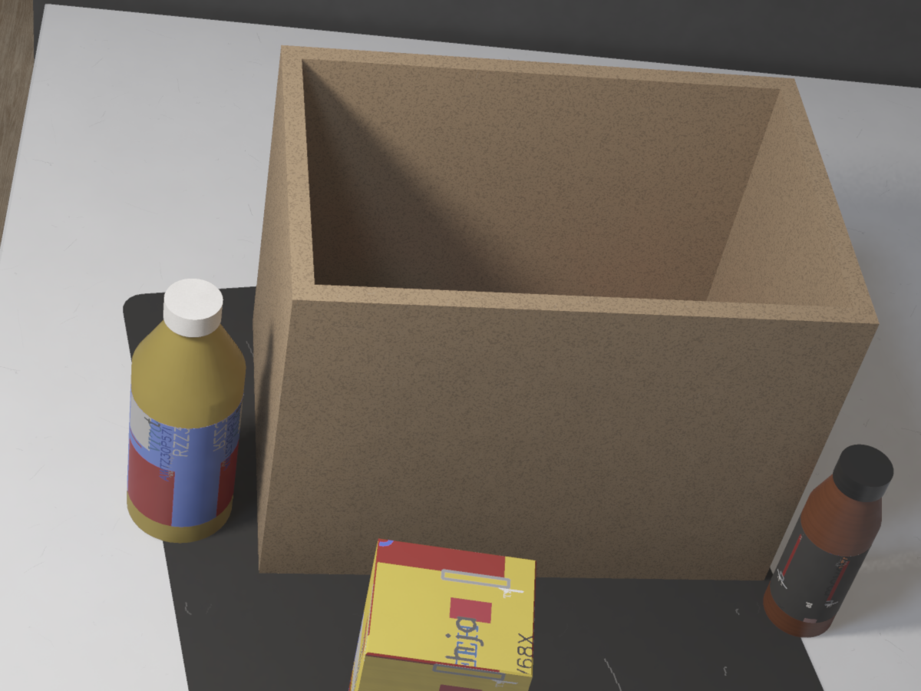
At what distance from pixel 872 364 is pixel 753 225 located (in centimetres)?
19.0

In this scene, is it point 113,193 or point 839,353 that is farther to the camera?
point 113,193

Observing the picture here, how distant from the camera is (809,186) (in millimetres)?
1016

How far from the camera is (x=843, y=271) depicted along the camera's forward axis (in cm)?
96.5

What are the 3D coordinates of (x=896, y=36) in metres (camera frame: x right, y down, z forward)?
(0.343, -0.243, 1.449)

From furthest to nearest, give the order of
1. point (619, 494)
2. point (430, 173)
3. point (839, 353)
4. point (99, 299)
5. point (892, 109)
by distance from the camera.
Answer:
point (892, 109), point (99, 299), point (430, 173), point (619, 494), point (839, 353)

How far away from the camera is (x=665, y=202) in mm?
1125

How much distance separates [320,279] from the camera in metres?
1.15

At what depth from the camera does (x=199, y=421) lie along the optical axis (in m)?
0.98

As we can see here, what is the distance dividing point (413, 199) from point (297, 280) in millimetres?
219

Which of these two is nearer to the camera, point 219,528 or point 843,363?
point 843,363

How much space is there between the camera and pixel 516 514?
1.03 metres

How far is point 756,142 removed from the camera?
109.7 cm

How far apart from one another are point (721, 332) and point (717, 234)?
22.5 cm

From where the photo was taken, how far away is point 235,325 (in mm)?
1176

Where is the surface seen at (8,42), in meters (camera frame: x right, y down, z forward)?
(-0.673, -0.451, 2.742)

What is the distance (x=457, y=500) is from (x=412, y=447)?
0.174ft
